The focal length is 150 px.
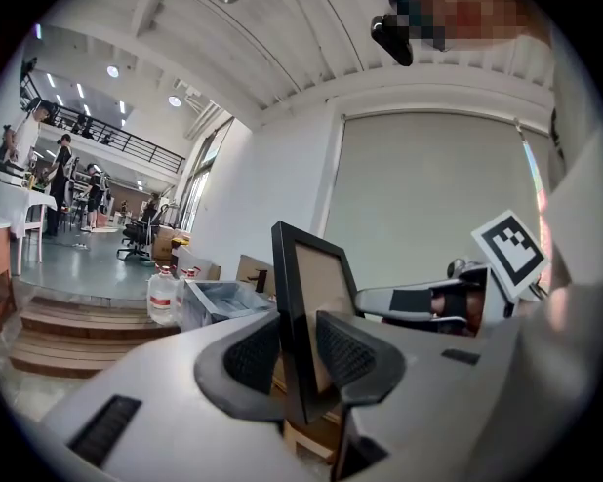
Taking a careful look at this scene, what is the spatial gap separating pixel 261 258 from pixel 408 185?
1.285 metres

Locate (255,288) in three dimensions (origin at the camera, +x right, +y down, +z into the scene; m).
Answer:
(-0.356, 0.366, 1.077)

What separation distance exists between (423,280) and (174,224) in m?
6.002

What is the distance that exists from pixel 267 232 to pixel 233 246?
51.9 centimetres

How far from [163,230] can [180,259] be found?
3.098 feet

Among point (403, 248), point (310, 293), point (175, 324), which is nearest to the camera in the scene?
point (310, 293)

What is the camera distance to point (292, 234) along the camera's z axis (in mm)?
131

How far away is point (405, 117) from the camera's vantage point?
938mm

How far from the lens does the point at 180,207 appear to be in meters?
4.192

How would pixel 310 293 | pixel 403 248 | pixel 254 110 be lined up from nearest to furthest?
pixel 310 293
pixel 403 248
pixel 254 110

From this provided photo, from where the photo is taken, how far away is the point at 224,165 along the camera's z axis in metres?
2.075

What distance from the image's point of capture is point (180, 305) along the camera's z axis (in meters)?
1.140

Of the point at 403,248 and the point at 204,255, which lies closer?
the point at 403,248

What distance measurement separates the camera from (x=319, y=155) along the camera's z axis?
3.566 ft

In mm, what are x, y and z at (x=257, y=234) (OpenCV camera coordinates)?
(-405, -58, 1308)

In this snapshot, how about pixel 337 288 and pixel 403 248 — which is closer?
pixel 337 288

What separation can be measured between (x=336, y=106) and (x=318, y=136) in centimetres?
43.5

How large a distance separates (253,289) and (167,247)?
2494 mm

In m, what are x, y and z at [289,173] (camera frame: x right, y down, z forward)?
(-0.107, -0.603, 1.232)

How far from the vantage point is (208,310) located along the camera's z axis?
0.569 metres

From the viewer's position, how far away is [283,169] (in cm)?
128.3

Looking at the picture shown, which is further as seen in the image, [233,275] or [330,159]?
[233,275]

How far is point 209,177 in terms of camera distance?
94.27 inches
